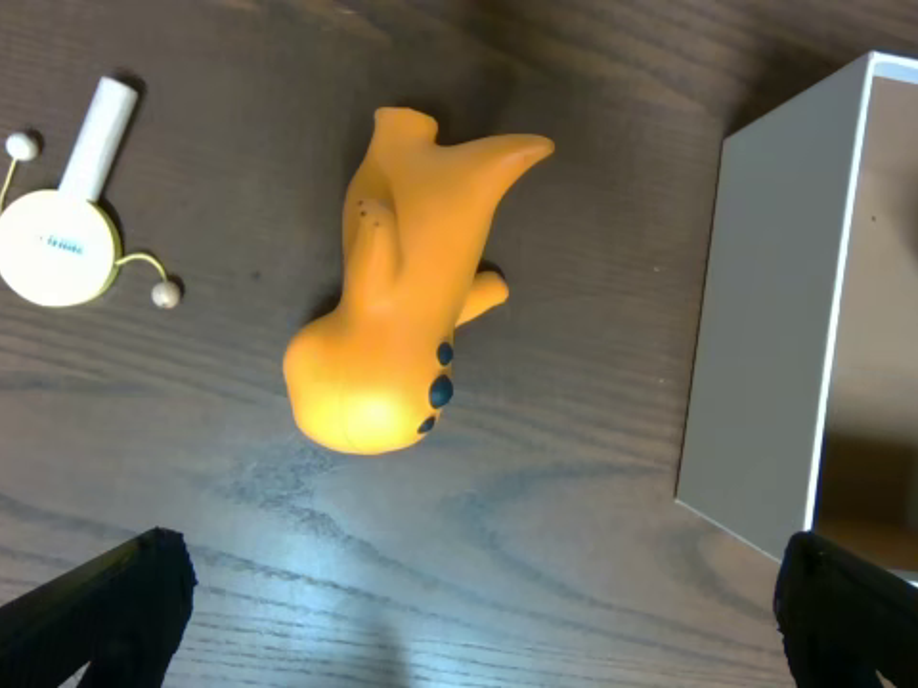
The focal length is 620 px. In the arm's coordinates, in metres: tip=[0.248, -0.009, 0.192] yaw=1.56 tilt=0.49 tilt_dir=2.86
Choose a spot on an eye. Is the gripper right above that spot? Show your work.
Eye: pixel (442, 385)
Going straight down, the gripper lands at: (417, 435)
Offset right in the image: about 0.010 m
Offset up in the image: about 0.020 m
Image right, in the arm's axes = (cos(yaw), sin(yaw)) = (cos(1.56), sin(1.56)) = (0.011, 1.000)
Image up, in the arm's axes = (-sin(yaw), cos(yaw)) = (-1.000, 0.011)
Move = offset right * image right + offset up * image up = 0.010 * (0.011, 1.000) + 0.020 * (-1.000, 0.011) = (-0.020, 0.010) m
Target = tip + move = (0.248, -0.009) + (-0.020, 0.010) = (0.228, 0.001) m
Distance to move = sqrt((-0.020)^2 + 0.010^2) = 0.022 m
Lined up (within 0.02 m)? 0.022 >= 0.02, so no
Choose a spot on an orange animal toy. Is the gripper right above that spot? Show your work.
Orange animal toy: pixel (370, 354)
Going straight down, the gripper lands at: (417, 435)
Offset right in the image: about -0.018 m
Offset up in the image: about 0.031 m
Image right, in the arm's axes = (cos(yaw), sin(yaw)) = (cos(1.56), sin(1.56)) = (0.011, 1.000)
Image up, in the arm's axes = (-sin(yaw), cos(yaw)) = (-1.000, 0.011)
Move = offset right * image right + offset up * image up = -0.018 * (0.011, 1.000) + 0.031 * (-1.000, 0.011) = (-0.031, -0.018) m
Target = tip + move = (0.248, -0.009) + (-0.031, -0.018) = (0.217, -0.027) m
Distance to move = sqrt((-0.031)^2 + (-0.018)^2) = 0.036 m
Lined up (within 0.02 m)? 0.036 >= 0.02, so no
